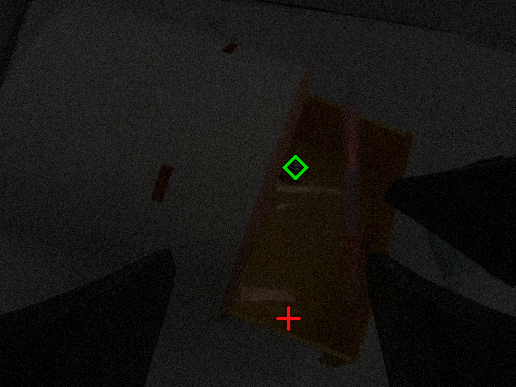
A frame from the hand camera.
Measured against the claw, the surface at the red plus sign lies right.
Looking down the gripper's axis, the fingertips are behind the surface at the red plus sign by 5.7 centimetres.
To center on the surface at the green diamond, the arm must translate right.
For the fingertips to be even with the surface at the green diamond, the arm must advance 11.0 centimetres.
